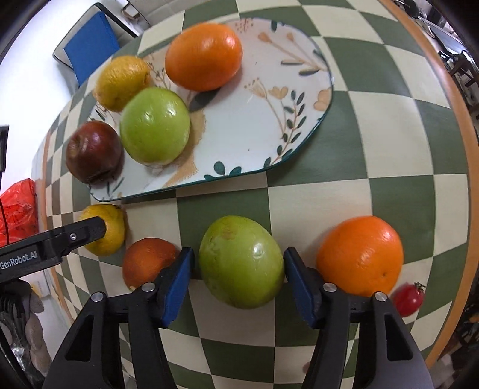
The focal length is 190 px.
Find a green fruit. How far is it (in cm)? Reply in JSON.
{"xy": [242, 265], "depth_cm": 9.4}
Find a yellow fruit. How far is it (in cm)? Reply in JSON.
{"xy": [125, 76], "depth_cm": 11.0}
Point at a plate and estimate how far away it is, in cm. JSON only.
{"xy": [250, 124], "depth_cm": 12.9}
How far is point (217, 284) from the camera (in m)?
0.100
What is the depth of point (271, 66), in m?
0.122
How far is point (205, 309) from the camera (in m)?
0.155
